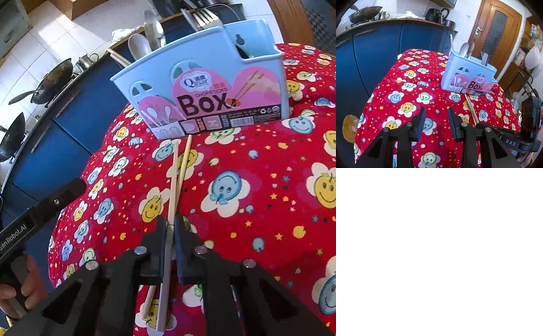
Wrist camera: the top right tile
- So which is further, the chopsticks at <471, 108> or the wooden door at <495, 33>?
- The wooden door lies farther out.
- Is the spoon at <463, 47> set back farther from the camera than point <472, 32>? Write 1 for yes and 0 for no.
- 0
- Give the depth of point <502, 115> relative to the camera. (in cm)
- Roughly 20.9 centimeters from the viewpoint.
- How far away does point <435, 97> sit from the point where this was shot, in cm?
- Somewhere near 20.9 centimeters.
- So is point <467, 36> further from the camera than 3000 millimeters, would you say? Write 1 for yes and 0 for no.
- 0
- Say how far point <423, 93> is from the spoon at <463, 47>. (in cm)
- Estimated: 17.7 centimeters.
